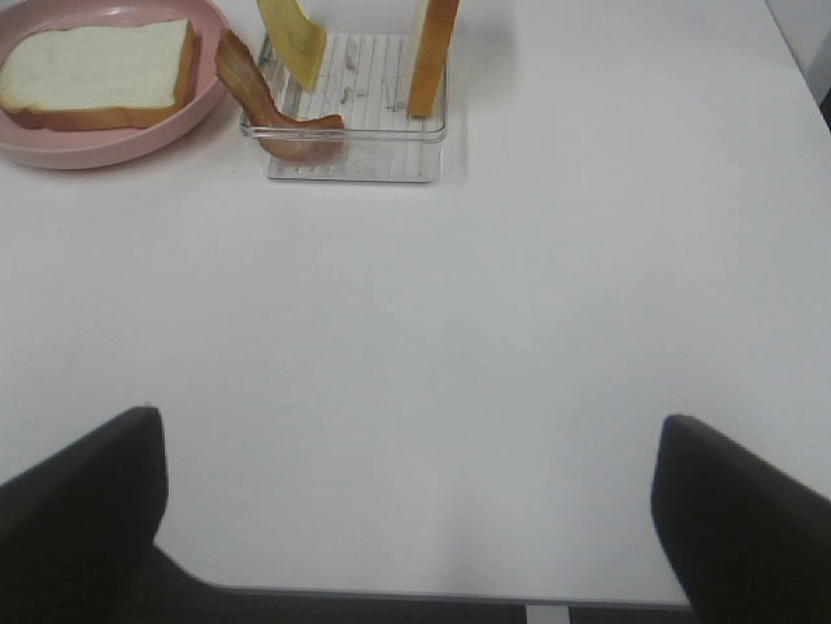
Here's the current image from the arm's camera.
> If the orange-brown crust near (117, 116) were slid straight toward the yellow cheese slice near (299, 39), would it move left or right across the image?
Right
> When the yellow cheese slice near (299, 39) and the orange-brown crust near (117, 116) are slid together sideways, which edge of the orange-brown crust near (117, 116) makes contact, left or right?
Right
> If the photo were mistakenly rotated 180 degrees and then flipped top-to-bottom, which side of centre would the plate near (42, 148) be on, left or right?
Right
